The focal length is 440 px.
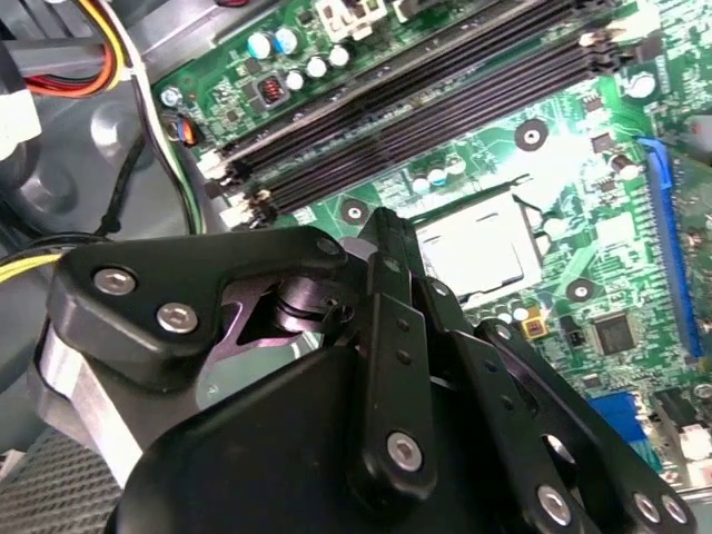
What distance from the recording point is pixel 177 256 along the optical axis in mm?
85

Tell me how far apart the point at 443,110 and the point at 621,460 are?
12.2 centimetres

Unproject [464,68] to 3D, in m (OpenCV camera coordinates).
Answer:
(0.038, -0.068, 0.152)

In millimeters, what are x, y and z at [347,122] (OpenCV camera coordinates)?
(-3, -53, 165)

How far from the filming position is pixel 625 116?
159 mm

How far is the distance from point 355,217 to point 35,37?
0.14 meters

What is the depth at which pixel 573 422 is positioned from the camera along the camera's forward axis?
0.10 meters

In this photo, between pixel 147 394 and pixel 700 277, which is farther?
pixel 700 277

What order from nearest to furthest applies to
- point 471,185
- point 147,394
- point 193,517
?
point 193,517 → point 147,394 → point 471,185

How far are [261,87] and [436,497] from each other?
14.5 centimetres

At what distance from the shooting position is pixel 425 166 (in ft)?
0.58

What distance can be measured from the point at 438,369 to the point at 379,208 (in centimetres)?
7.5

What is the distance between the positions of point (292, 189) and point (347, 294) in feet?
0.27

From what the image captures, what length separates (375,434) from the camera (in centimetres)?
6.4

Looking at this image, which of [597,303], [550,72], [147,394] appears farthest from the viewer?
[597,303]

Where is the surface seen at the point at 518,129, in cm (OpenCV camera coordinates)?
(6.2, -5.1, 16.5)

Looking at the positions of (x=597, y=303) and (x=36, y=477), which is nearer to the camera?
(x=36, y=477)

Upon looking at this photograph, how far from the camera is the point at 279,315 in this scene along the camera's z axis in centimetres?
11.1

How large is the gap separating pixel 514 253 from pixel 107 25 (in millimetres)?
171

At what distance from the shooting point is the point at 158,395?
2.81 inches

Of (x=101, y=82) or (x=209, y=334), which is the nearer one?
(x=209, y=334)

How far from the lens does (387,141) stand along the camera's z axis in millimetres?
168

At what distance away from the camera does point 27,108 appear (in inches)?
4.53
